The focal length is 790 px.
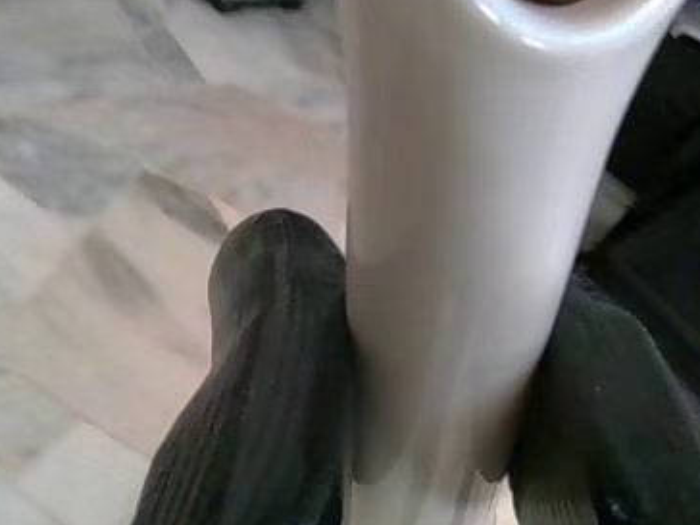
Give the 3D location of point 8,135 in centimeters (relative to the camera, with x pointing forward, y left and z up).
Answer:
(113.5, 49.3, 18.5)

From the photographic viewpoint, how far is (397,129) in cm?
6.1

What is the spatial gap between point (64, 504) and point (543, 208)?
883 mm

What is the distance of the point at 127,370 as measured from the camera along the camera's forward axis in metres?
0.967

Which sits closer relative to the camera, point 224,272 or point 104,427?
point 224,272

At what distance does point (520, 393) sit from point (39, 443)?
889mm

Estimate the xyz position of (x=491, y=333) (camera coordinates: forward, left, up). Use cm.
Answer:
(7.2, -1.3, -0.6)

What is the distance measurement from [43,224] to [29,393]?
258 mm

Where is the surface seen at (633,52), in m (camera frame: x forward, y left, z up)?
(0.059, -0.022, 0.016)

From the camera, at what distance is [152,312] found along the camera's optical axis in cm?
103.6

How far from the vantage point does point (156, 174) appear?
121.0 cm

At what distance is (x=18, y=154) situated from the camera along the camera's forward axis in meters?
1.117

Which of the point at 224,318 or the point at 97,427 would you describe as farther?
the point at 97,427

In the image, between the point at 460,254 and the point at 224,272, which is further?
the point at 224,272

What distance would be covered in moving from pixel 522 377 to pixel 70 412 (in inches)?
35.76

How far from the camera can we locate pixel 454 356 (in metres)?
0.073

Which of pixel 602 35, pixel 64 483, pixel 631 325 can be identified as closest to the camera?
pixel 602 35

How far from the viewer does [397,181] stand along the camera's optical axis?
0.064 m

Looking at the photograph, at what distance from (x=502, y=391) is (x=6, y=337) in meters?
0.954

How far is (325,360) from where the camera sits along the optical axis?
0.076 metres

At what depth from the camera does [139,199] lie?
3.800 feet

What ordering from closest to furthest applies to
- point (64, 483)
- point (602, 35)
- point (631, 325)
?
1. point (602, 35)
2. point (631, 325)
3. point (64, 483)

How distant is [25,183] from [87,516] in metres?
0.482
